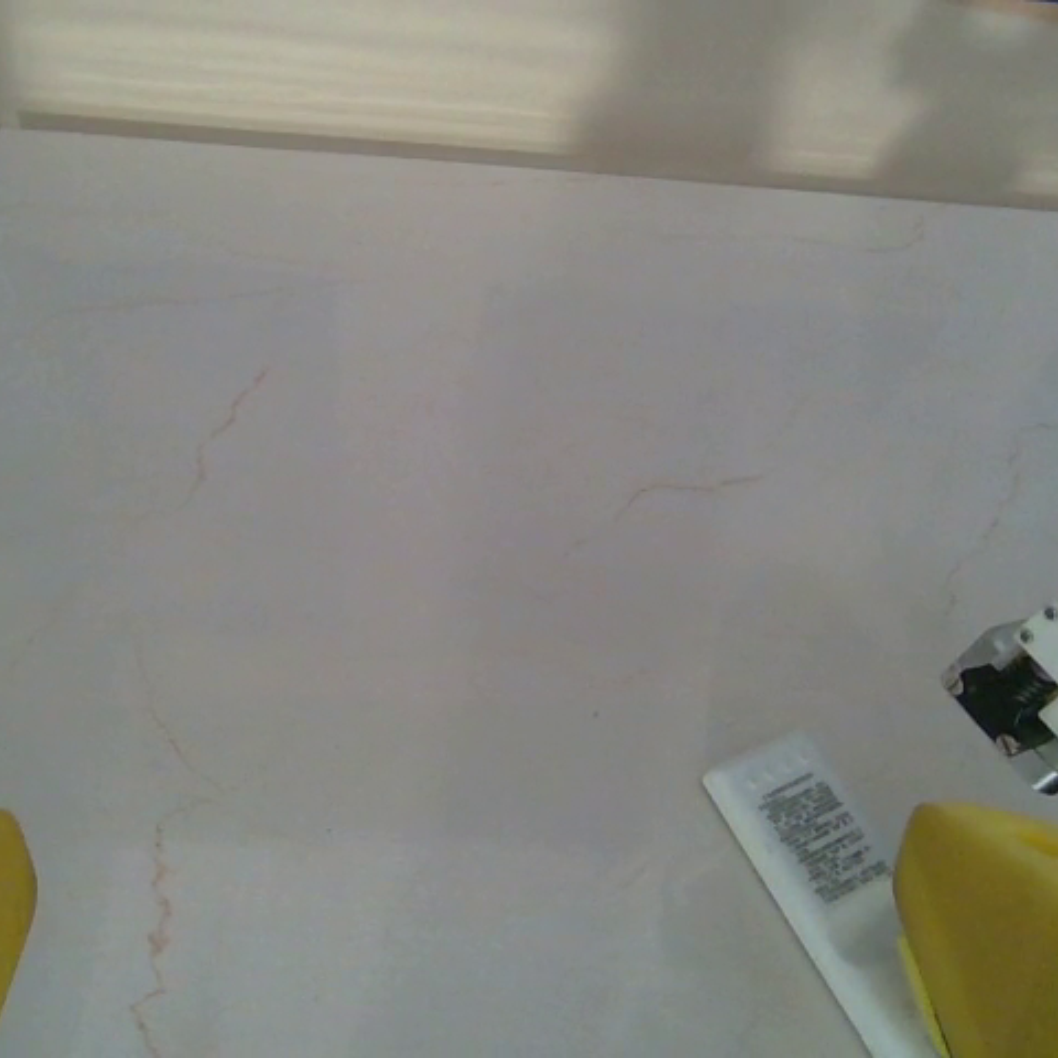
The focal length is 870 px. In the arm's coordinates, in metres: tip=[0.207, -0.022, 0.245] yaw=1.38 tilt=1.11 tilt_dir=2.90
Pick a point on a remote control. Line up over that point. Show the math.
Remote control: at (812, 849)
Where the gripper would land: below the picture
Offset right in the picture ≈ 0.152 m
Offset up in the picture ≈ 0.071 m
Picture right, in the arm's axes = (cos(yaw), sin(yaw)) = (cos(1.38), sin(1.38)) = (0.190, 0.982)
Picture up, in the arm's axes = (-sin(yaw), cos(yaw)) = (-0.982, 0.190)
Move = offset right × picture right + offset up × picture up = 0.152 × (0.190, 0.982) + 0.071 × (-0.982, 0.190) = (-0.041, 0.163) m
New position = tip + move = (0.207, -0.022) + (-0.041, 0.163) = (0.166, 0.141) m
Distance to move = √((-0.041)² + 0.163²) = 0.168 m
Lined up already (within 0.02 m)? 0.168 ≥ 0.02, so no
